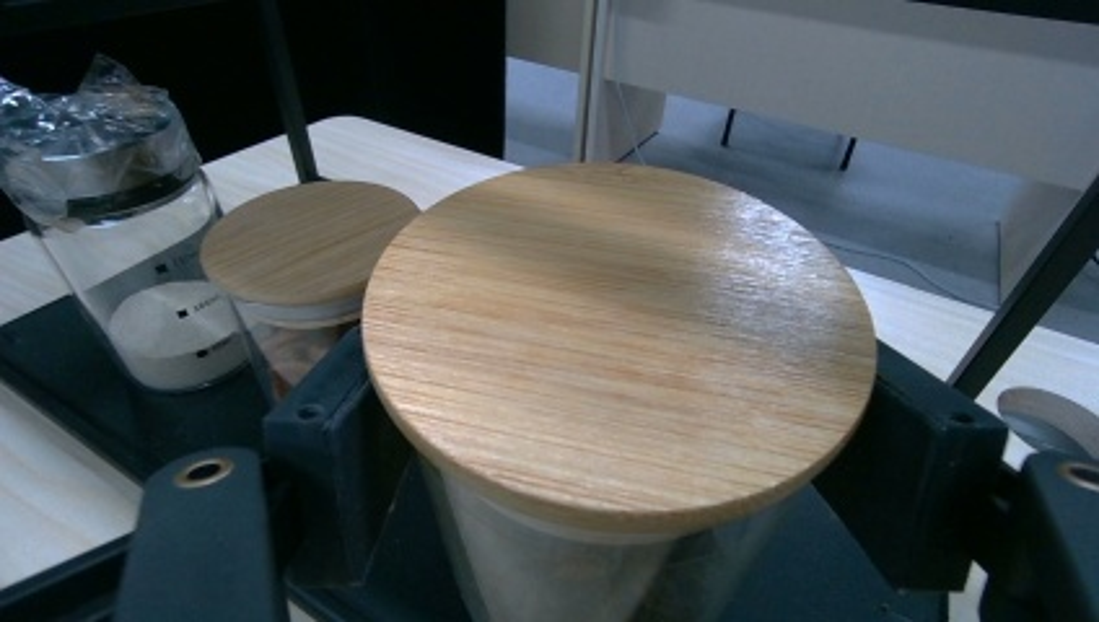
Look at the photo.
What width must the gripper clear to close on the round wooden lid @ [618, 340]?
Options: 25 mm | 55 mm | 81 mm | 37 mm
55 mm
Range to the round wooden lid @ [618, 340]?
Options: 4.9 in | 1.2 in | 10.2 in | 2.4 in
2.4 in
